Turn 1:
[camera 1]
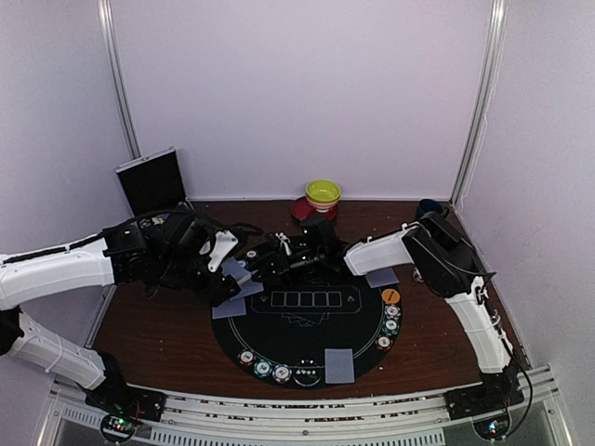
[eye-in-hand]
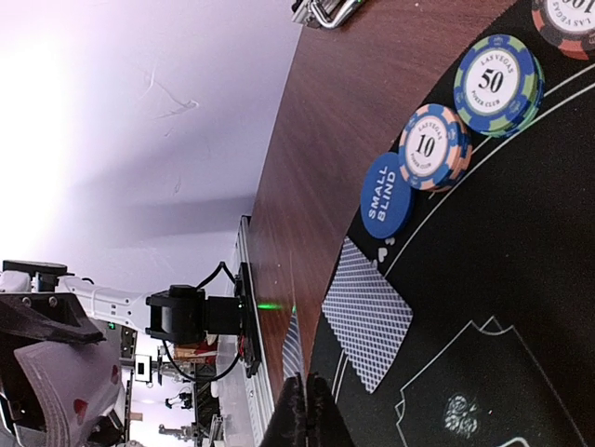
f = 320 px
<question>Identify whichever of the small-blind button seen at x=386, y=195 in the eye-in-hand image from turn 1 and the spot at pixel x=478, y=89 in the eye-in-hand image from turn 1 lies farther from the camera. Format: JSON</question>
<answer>{"estimate": "small-blind button seen at x=386, y=195 in the eye-in-hand image from turn 1"}</answer>
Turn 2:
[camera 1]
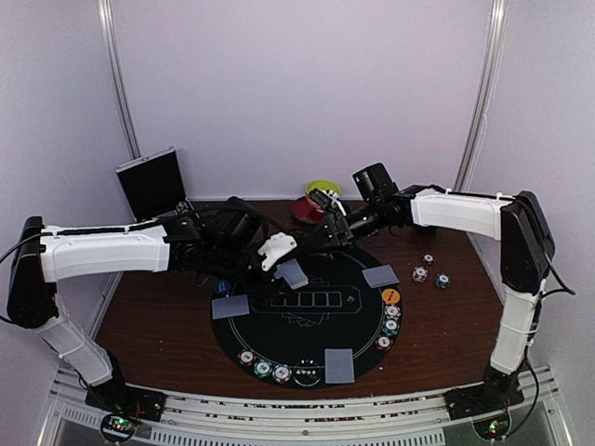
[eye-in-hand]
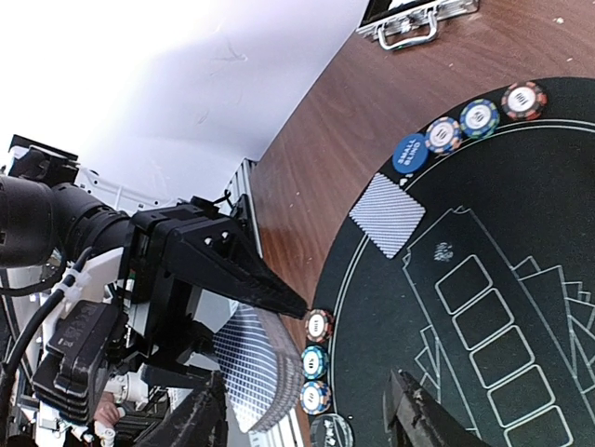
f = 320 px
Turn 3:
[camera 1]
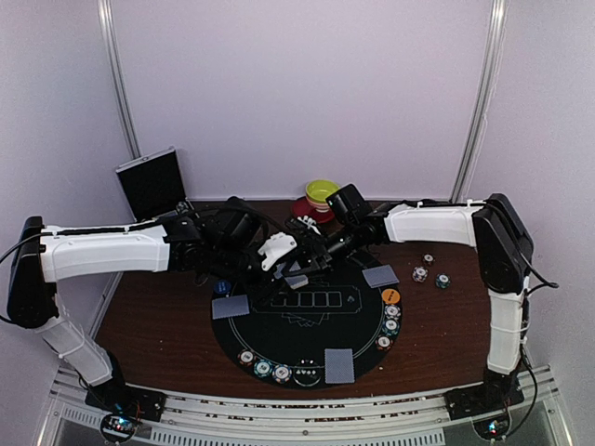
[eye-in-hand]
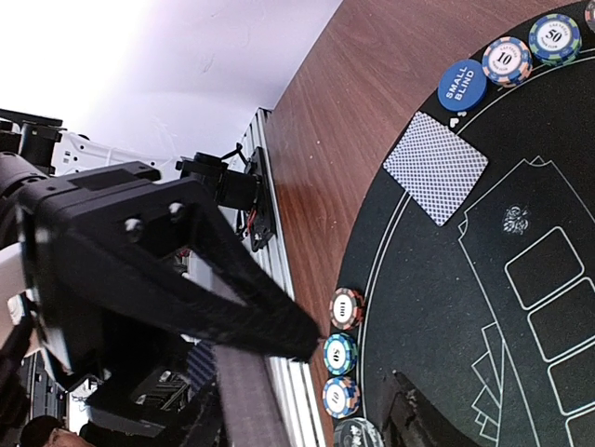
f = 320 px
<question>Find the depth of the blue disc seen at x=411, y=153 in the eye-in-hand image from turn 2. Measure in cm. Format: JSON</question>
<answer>{"estimate_cm": 32.4}</answer>
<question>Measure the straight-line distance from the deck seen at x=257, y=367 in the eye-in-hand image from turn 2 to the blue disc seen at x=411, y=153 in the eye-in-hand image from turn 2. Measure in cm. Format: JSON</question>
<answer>{"estimate_cm": 27.0}</answer>
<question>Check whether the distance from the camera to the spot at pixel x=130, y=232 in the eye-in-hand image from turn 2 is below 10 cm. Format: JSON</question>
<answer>{"estimate": false}</answer>
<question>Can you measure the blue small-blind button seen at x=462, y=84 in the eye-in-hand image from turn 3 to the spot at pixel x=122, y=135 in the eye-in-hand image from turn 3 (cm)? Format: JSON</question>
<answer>{"estimate_cm": 68.3}</answer>
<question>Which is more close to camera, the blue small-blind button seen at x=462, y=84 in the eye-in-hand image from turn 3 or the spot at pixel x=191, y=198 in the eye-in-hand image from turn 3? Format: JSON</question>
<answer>{"estimate": "spot at pixel x=191, y=198 in the eye-in-hand image from turn 3"}</answer>
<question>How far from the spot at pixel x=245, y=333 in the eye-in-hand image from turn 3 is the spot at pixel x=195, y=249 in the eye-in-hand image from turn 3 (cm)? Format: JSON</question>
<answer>{"estimate_cm": 4.6}</answer>
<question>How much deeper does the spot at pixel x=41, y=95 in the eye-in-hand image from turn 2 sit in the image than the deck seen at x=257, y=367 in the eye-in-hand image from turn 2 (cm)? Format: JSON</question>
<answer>{"estimate_cm": 34.8}</answer>
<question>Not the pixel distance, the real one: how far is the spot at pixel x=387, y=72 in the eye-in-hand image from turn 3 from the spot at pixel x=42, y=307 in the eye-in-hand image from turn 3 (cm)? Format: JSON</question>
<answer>{"estimate_cm": 34.8}</answer>
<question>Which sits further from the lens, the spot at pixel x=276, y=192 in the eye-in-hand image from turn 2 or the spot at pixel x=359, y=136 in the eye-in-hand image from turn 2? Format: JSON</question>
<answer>{"estimate": "spot at pixel x=276, y=192 in the eye-in-hand image from turn 2"}</answer>
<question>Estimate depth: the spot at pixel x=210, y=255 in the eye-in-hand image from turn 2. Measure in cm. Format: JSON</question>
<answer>{"estimate_cm": 15.1}</answer>
